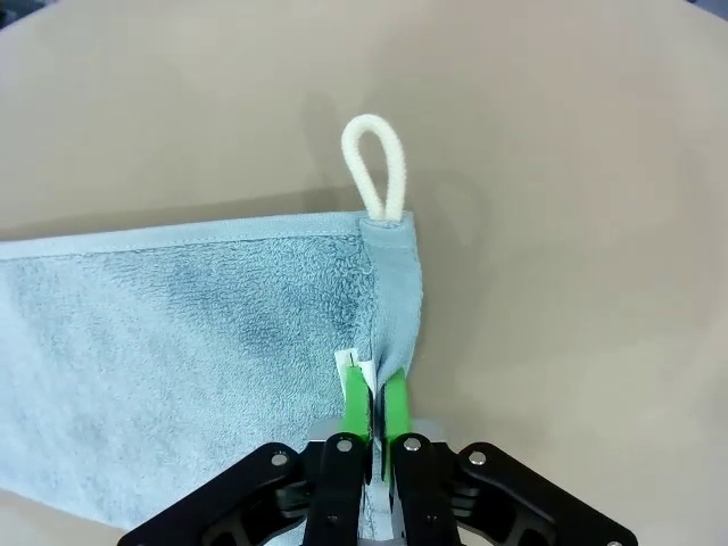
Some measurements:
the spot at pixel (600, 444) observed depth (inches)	6.7
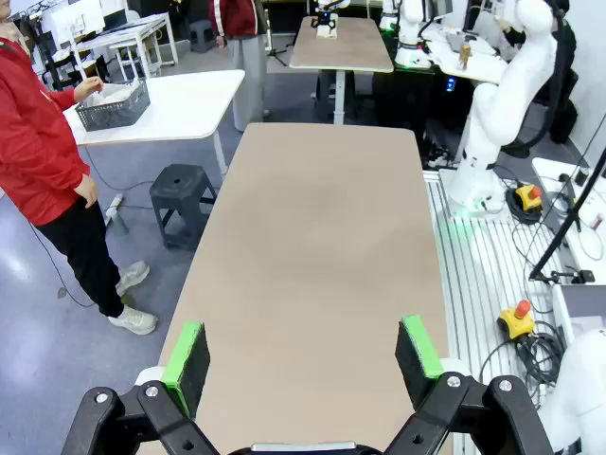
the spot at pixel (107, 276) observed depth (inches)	52.6
